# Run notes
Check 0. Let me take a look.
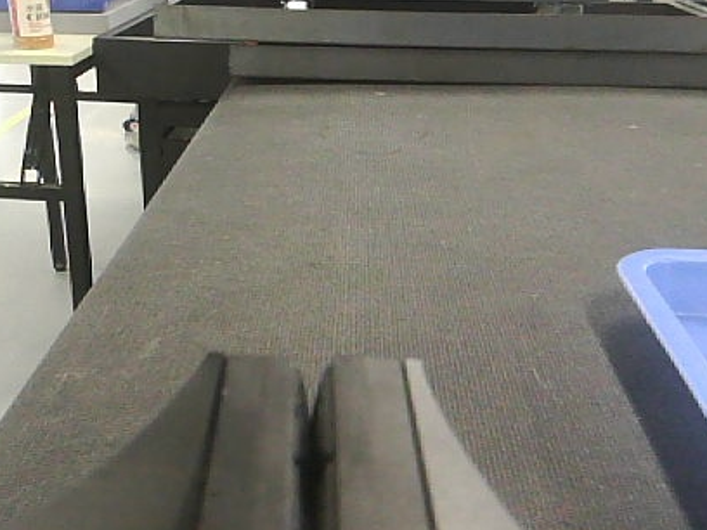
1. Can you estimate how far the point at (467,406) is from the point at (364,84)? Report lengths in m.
approximately 0.610 m
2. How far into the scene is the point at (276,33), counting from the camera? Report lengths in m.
approximately 0.907 m
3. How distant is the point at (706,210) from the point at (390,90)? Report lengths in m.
approximately 0.379 m
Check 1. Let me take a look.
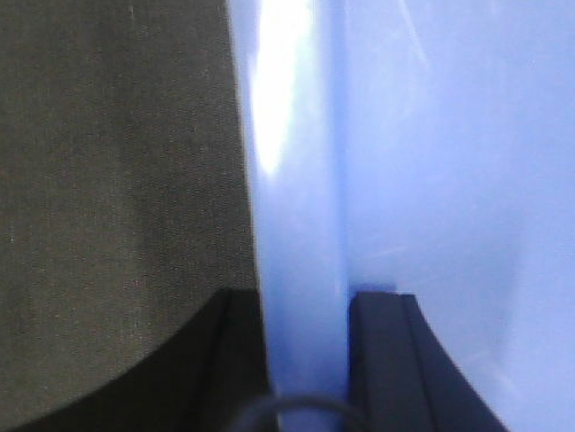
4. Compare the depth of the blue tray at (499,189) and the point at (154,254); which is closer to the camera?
the blue tray at (499,189)
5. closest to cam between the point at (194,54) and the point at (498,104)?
the point at (498,104)
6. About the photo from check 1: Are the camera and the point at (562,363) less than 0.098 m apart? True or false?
false
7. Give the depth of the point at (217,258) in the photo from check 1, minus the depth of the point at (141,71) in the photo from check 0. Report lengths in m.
-0.903 m
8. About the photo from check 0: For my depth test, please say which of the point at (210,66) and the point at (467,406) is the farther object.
the point at (210,66)
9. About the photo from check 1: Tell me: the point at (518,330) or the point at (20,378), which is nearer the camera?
the point at (518,330)
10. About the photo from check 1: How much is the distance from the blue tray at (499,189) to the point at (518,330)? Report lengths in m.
approximately 0.038 m
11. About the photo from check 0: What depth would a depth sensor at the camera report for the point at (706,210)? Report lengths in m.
approximately 0.645 m
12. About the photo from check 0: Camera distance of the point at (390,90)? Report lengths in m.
approximately 0.920 m
